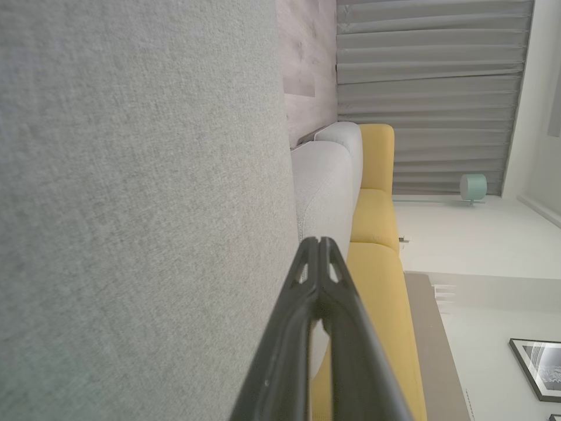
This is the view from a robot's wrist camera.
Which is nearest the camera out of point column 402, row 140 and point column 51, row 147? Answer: point column 51, row 147
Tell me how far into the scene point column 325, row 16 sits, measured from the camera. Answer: 251.7 centimetres
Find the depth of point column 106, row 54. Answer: 12.6 centimetres
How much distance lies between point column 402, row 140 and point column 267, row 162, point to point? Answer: 334.5 centimetres
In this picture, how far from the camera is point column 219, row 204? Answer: 20.3 centimetres
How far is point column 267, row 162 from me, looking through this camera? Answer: 28.9 centimetres
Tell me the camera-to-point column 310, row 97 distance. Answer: 201.2 centimetres
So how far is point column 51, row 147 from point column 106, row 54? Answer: 4.7 centimetres
